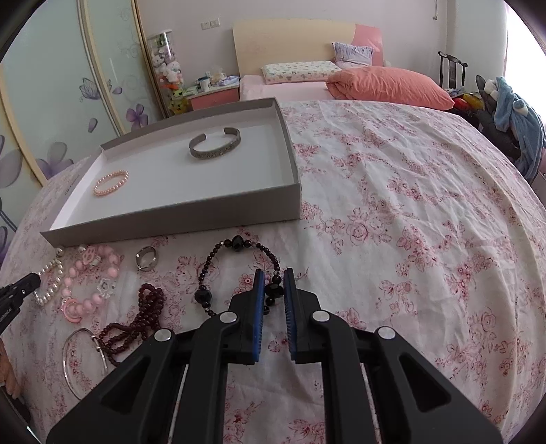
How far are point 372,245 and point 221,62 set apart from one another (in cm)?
220.1

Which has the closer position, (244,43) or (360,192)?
(360,192)

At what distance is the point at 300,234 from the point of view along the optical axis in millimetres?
153

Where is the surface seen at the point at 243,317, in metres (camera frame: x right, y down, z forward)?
(-0.012, 0.038, 0.078)

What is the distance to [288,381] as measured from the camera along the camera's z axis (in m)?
0.091

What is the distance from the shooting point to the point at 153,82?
1541mm

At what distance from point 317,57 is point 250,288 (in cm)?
220.1

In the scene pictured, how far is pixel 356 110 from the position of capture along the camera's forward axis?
0.981 feet

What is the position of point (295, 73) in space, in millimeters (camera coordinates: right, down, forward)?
(170, -1150, 1360)

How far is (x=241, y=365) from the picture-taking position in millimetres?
99

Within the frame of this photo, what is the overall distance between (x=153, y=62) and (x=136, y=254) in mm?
2111

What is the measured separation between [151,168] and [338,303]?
0.848 feet

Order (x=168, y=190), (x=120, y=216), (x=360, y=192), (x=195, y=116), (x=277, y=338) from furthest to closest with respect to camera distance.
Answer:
(x=195, y=116)
(x=168, y=190)
(x=360, y=192)
(x=120, y=216)
(x=277, y=338)

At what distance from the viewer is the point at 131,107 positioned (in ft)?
4.160

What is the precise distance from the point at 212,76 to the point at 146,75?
684 millimetres

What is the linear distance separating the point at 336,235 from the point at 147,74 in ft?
7.545

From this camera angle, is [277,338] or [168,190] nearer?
[277,338]

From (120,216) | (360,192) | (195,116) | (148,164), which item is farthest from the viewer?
(195,116)

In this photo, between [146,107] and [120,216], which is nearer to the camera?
[120,216]

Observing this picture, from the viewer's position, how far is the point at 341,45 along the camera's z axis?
1.391 meters

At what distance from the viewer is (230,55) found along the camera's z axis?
5.095 feet

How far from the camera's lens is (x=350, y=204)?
0.548 ft

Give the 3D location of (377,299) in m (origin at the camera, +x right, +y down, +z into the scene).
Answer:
(0.065, 0.048, 0.115)
